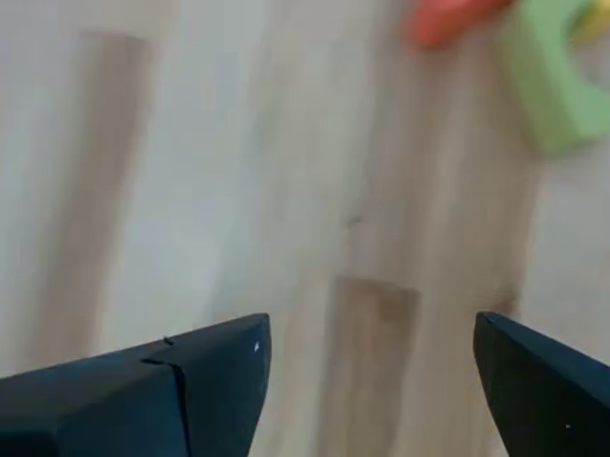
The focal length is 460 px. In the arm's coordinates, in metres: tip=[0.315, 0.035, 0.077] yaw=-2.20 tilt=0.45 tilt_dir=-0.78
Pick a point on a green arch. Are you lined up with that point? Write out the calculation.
Green arch: at (562, 87)
Going straight down, the gripper lands at: (342, 319)
Offset right in the picture: about 0.086 m
Offset up in the picture: about 0.092 m
Picture right, in the arm's axes = (cos(yaw), sin(yaw)) = (cos(-2.20), sin(-2.20)) = (-0.589, -0.808)
Picture up, in the arm's axes = (-sin(yaw), cos(yaw)) = (0.808, -0.589)
Move = offset right * picture right + offset up * picture up = 0.086 * (-0.589, -0.808) + 0.092 * (0.808, -0.589) = (0.024, -0.124) m
Goal = tip + move = (0.315, 0.035) + (0.024, -0.124) = (0.339, -0.089) m
Distance to move = sqrt(0.024^2 + (-0.124)^2) = 0.126 m
Lined up (within 0.02 m)? 0.126 >= 0.02, so no
